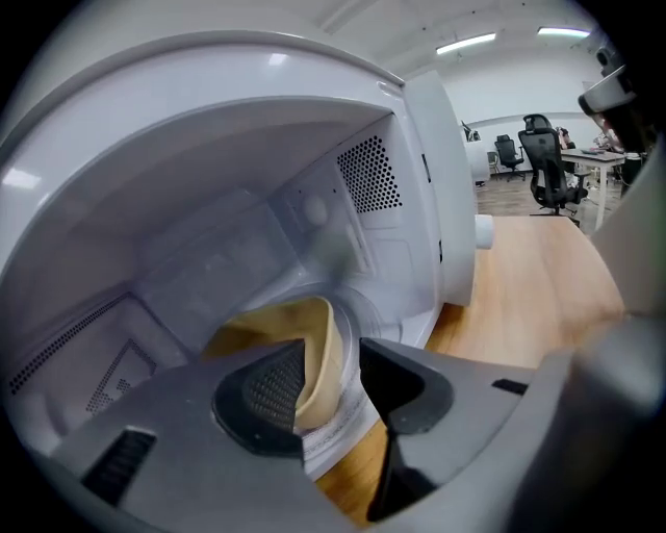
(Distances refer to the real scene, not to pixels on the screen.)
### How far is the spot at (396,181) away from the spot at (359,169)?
approx. 3.6 centimetres

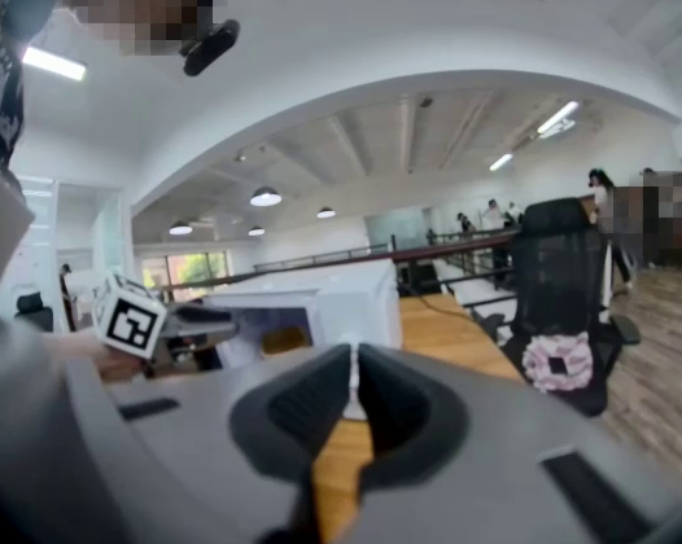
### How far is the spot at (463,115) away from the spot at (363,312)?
approx. 476.8 centimetres

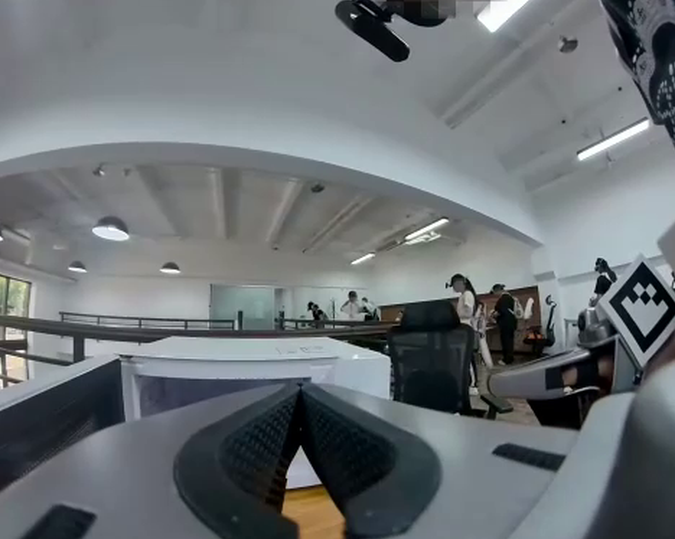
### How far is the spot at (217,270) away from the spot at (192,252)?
approx. 76.2 centimetres

